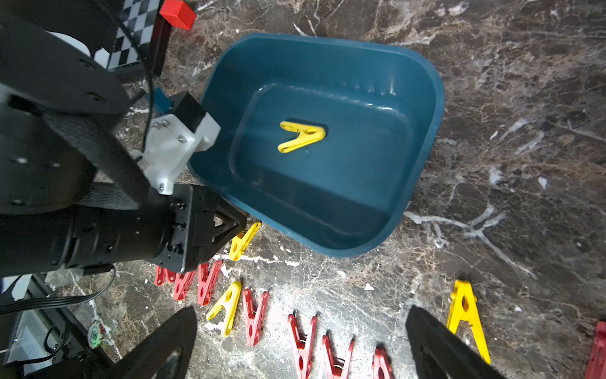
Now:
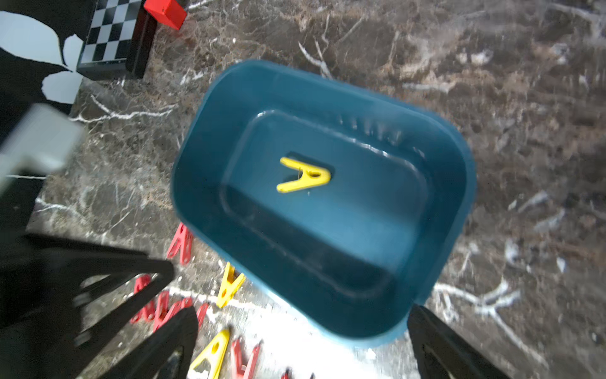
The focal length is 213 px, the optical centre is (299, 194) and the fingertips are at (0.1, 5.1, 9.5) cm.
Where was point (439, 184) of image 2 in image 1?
[422, 122]
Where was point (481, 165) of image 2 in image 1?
[462, 104]
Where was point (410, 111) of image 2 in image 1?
[387, 51]
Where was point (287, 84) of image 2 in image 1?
[281, 51]
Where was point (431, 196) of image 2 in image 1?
[415, 134]
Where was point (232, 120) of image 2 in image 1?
[237, 96]
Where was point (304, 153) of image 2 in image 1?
[300, 117]
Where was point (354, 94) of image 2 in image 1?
[339, 46]
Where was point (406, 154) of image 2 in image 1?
[392, 103]
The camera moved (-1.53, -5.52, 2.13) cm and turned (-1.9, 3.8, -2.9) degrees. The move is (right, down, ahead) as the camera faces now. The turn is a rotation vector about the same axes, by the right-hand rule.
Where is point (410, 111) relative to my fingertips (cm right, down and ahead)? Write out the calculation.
Same point in image 1: (387, 51)
Lens distortion: small
Without the rotation = (387, 51) rotated by (1.9, -3.8, 2.9) degrees = (380, 49)
Shift in y = 49 - 111 = -62 px
Pixels from centre = 49 - 194 = -145 px
Depth = (focal length * move down - pixels from centre * move ahead) / shift = (213 * (-5.52) - (-145) * 2.13) / (-62) = (-1175.76 - (-308.85)) / (-62) = -866.91 / (-62) = 14.0 cm
Right of the camera ~ 7.3 cm
Down from the camera ~ -5.1 cm
From the fingertips = (right, down, depth) - fingertips = (7.3, -5.1, 14.0) - (0.1, 5.1, 9.5) = (7.2, -10.2, 4.5) cm
Between the fingers? no
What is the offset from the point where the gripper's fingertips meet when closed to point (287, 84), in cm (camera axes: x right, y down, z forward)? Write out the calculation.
Same point in image 1: (281, 51)
Lens distortion: small, but non-square pixels can throw off triangulation
Depth by eye ~ 20.3 cm
Right of the camera ~ -1.2 cm
Down from the camera ~ -9.8 cm
From the fingertips = (right, down, depth) - fingertips = (-1.2, -9.8, 20.3) - (0.1, 5.1, 9.5) = (-1.3, -14.9, 10.8) cm
Between the fingers? no
